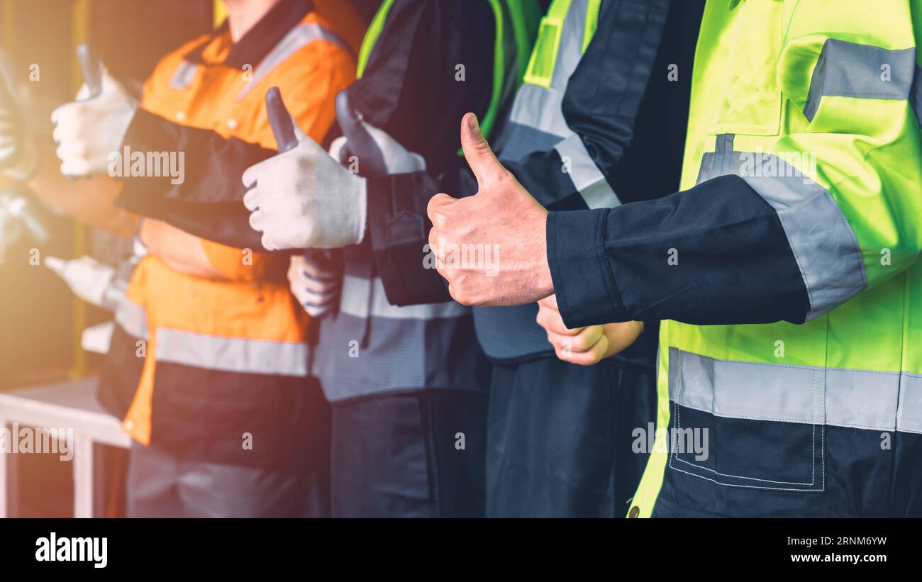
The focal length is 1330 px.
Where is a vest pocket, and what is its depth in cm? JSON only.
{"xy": [747, 424], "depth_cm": 110.2}
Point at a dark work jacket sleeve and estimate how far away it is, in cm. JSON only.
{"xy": [678, 261], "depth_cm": 100.5}
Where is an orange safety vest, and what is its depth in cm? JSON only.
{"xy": [255, 286], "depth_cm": 168.3}
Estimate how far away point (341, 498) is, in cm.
162.9
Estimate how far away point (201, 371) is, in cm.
170.1
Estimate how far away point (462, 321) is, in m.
1.597
